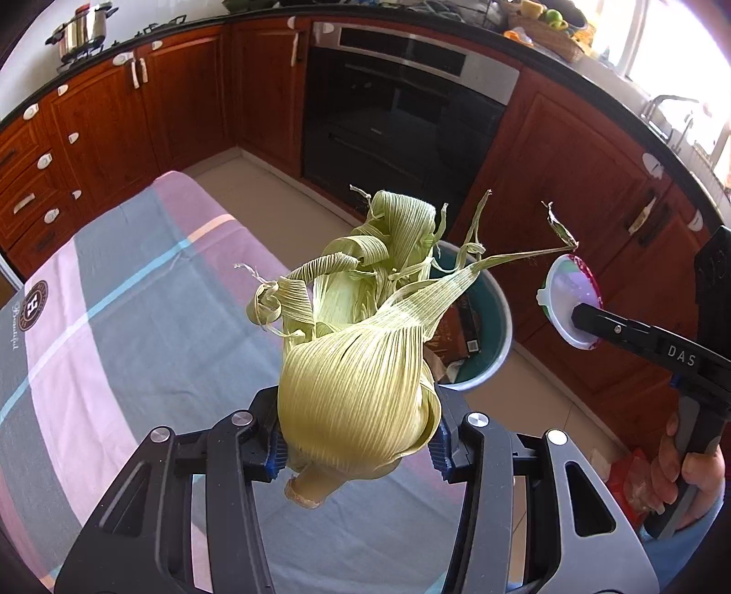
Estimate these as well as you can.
Between the spot at pixel 264,292 and the spot at pixel 237,299, the lens is nearest to the spot at pixel 264,292.
The camera depth at the spot at pixel 255,190 is 1098 mm.
The segment joining the spot at pixel 264,292 and the spot at pixel 237,299 has a length of 171 mm.
Of the two, the spot at pixel 168,214 and the spot at pixel 295,209, the one nearest the camera is the spot at pixel 168,214.
Relative to the camera, the spot at pixel 401,442 sits at a depth of 68 mm.
From the spot at pixel 168,214 to the spot at pixel 295,209 it is 793 mm.
The camera is separated from the spot at pixel 549,232 by 509 mm.
